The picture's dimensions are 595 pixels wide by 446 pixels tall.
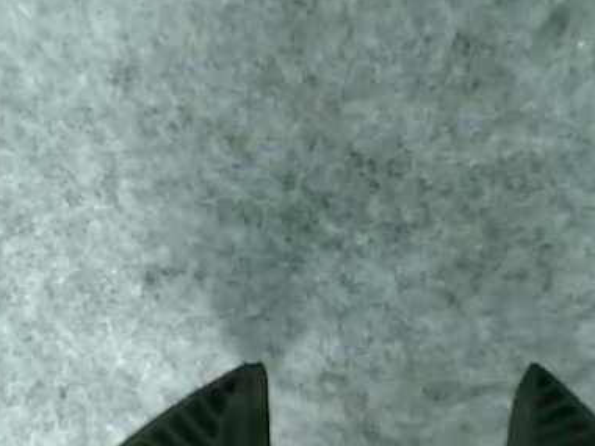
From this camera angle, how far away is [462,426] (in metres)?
0.133

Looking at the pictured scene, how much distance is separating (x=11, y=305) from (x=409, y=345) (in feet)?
0.239

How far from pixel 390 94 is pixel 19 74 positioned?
0.200 feet

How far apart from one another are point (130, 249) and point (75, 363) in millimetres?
25

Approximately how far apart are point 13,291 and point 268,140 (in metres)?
0.054

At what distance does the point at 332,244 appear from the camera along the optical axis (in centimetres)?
12.5

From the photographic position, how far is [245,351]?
13.0cm

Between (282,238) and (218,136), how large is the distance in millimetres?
21

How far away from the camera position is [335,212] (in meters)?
0.124

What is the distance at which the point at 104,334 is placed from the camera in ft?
0.424

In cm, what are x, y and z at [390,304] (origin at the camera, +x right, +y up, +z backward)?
(1.7, -1.5, -12.7)

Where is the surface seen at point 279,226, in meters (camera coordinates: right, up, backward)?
(-0.003, -0.001, -0.124)

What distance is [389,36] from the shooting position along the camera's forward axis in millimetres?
117

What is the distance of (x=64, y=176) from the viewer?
0.402 ft

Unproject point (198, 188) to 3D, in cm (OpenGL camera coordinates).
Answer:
(-1.7, 0.6, -12.3)

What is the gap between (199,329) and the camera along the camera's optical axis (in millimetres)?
129

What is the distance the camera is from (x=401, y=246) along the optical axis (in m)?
0.125

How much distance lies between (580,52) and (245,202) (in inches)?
2.37
